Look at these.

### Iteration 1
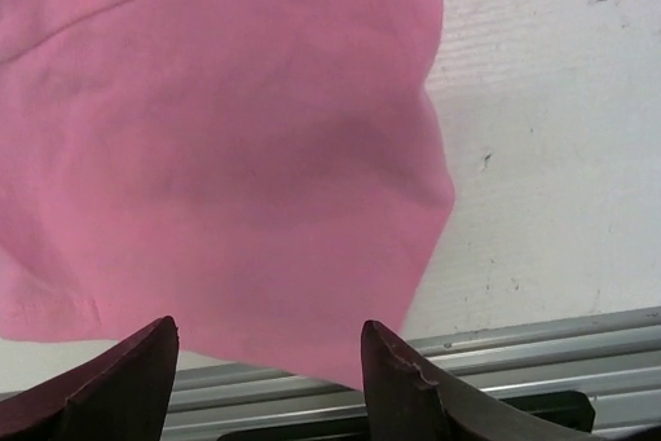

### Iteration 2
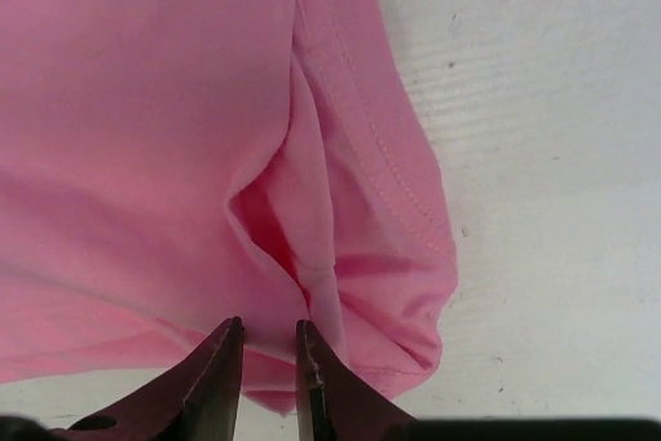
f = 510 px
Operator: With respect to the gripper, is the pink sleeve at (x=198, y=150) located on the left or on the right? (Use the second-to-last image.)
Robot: left
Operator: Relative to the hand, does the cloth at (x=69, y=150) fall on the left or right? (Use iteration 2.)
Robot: left
